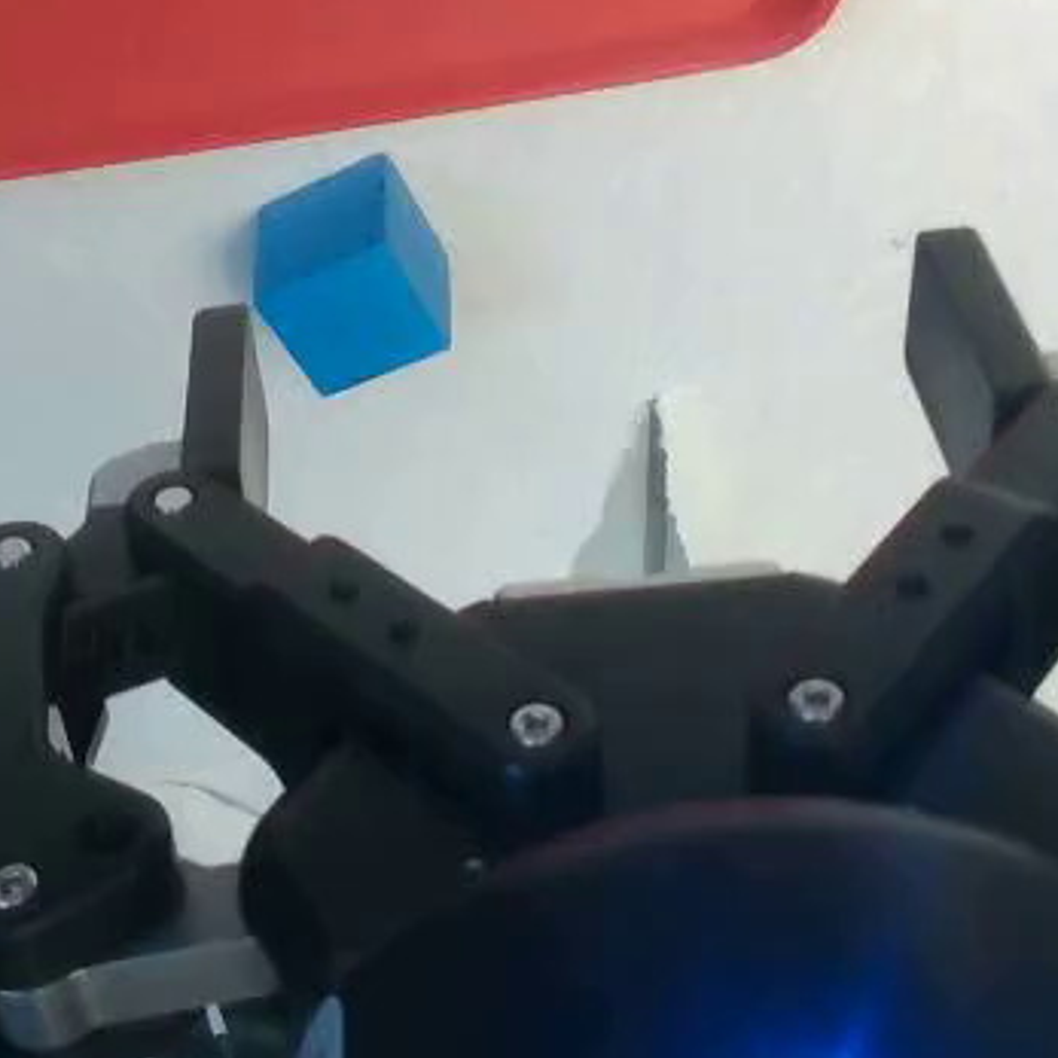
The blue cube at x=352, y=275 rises 5.2 centimeters from the table.
